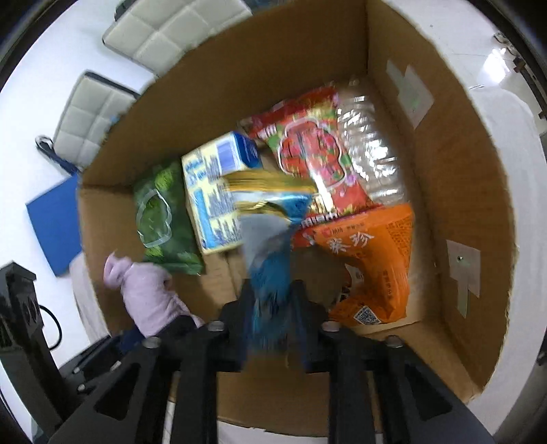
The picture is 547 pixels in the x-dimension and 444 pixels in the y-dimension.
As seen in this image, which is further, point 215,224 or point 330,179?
point 215,224

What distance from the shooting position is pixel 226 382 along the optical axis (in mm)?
161

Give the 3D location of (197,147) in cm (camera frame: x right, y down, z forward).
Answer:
(-8.1, -8.8, 20.2)

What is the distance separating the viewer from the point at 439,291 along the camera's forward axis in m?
0.141

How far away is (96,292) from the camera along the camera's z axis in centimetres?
16.6

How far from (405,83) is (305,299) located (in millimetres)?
151

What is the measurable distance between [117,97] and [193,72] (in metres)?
0.653

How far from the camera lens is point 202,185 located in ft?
0.554

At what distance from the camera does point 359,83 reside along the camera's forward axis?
5.76 inches

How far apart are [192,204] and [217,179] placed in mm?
34

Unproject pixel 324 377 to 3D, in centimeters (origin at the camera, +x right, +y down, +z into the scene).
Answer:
(4.2, 11.9, 13.6)

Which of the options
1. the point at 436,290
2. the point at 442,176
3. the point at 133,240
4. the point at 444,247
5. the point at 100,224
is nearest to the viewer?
the point at 442,176

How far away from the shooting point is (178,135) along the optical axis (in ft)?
0.554

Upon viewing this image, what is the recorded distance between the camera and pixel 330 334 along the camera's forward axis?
73mm

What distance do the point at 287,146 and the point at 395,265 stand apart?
113 millimetres

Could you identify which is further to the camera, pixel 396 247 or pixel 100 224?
pixel 100 224

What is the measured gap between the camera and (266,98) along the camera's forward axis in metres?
0.154

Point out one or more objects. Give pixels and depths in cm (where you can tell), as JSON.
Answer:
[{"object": "orange packet", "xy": [373, 266], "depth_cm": 12.4}, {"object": "clear plastic pack", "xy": [369, 150]}, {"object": "box", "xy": [458, 191]}]
